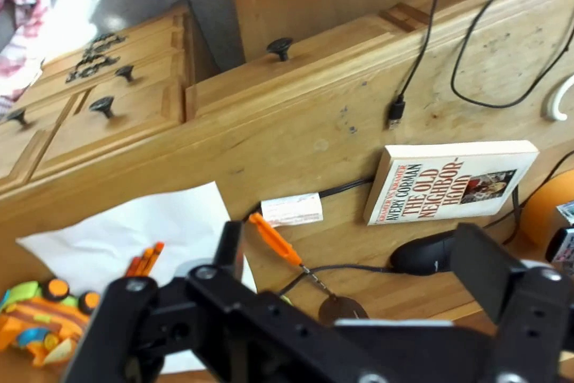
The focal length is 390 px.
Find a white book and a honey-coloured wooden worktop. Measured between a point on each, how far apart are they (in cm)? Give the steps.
White book: pixel (454, 184), depth ≈ 44.3 cm
Honey-coloured wooden worktop: pixel (312, 148), depth ≈ 41.1 cm
Difference in the image plane ≈ 16.8 cm
Depth difference = 44.3 − 41.1 = 3.2 cm
Straight-line distance = √(difference in the image plane² + depth difference²) = √(16.8² + 3.2²) = 17.1 cm
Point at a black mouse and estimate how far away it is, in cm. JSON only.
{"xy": [421, 256], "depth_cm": 51.6}
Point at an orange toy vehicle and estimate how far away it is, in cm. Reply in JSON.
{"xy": [44, 324], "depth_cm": 44.4}
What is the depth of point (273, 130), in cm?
39.0
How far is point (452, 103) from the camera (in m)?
0.41
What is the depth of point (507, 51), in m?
0.39
